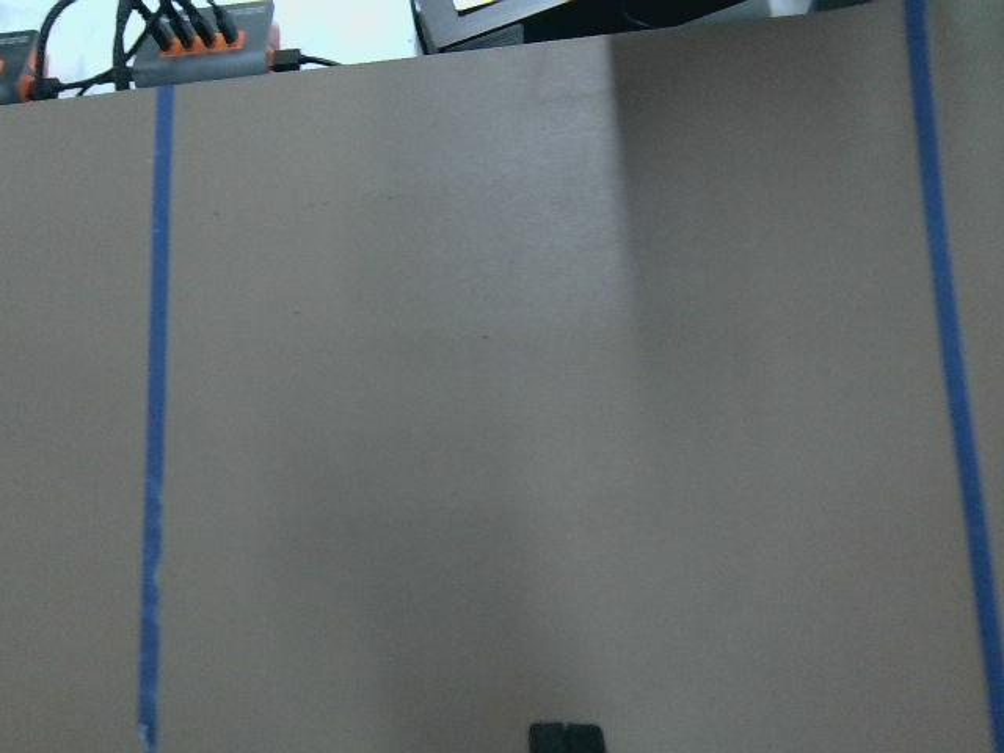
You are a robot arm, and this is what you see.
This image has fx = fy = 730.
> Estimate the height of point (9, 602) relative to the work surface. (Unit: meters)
Measured up from the work surface, point (9, 602) is at 0.000 meters.
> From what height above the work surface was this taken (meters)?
The lens's height over the work surface is 0.363 meters.
